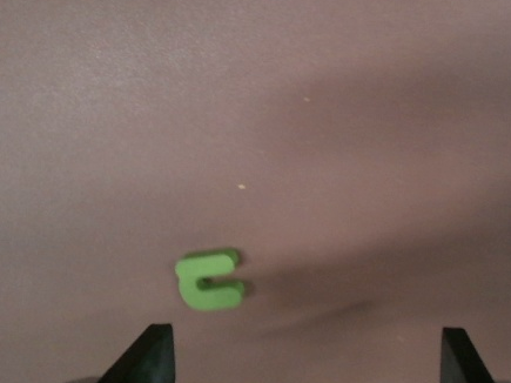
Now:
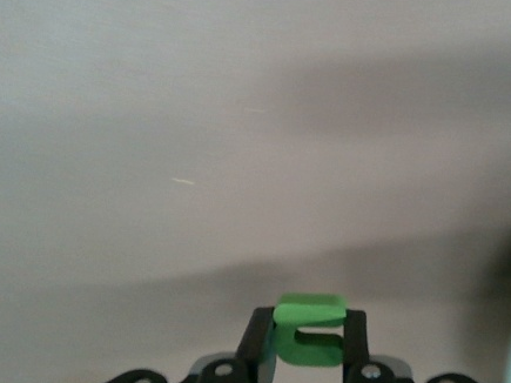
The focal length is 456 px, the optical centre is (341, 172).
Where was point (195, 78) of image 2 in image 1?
[242, 75]
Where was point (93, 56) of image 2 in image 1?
[137, 70]
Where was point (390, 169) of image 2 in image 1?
[457, 142]
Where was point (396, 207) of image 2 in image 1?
[469, 182]
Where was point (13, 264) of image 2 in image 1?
[80, 299]
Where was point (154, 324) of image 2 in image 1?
[228, 346]
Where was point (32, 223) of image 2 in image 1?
[94, 252]
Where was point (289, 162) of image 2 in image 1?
[349, 150]
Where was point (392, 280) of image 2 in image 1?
[476, 264]
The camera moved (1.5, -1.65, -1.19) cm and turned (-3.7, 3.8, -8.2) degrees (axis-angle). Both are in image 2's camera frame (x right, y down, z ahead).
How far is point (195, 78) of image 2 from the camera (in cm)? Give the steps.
Same point in image 1: (242, 75)
Lens distortion: small
With the camera's turn undone = (242, 75) rotated by (3.7, -3.8, 8.2) degrees = (226, 26)
Disparity in y = 26 − 78 = -52 px
Pixels from centre = 26 − 172 = -146 px
Depth = (focal length × move down − pixels from centre × move ahead) ÷ disparity = (456 × (-1.65) − (-146) × (-1.19)) ÷ (-52) = (-752.4 − 173.74) ÷ (-52) = -926.14 ÷ (-52) = 17.8 cm
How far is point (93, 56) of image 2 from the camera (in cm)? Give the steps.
Same point in image 1: (137, 70)
Lens distortion: small
With the camera's turn undone = (137, 70) rotated by (3.7, -3.8, 8.2) degrees = (115, 3)
Disparity in y = 3 − 56 = -53 px
Pixels from centre = 3 − 172 = -169 px
Depth = (focal length × move down − pixels from centre × move ahead) ÷ disparity = (456 × (-1.65) − (-169) × (-1.19)) ÷ (-53) = (-752.4 − 201.11) ÷ (-53) = -953.51 ÷ (-53) = 18.0 cm
